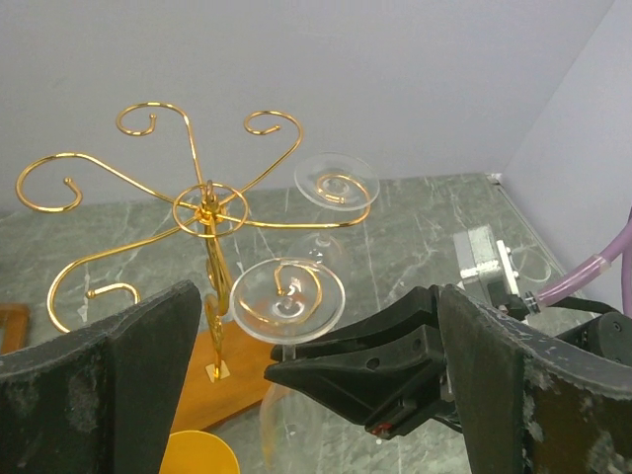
**Question:** how far away is the surface at [463, 198] from the camera in this shot
A rough figure will do.
**Answer:** 904 mm

**Question:** Please tell me the depth of the surface at [397, 440] as seen from the camera. A rough figure will do.
**Answer:** 555 mm

**Question:** The surface at [47, 222] is less than 390 mm from camera, true?
**Answer:** No

**Question:** Check: the surface at [477, 345] nearer than 75 mm to camera?
**Answer:** No

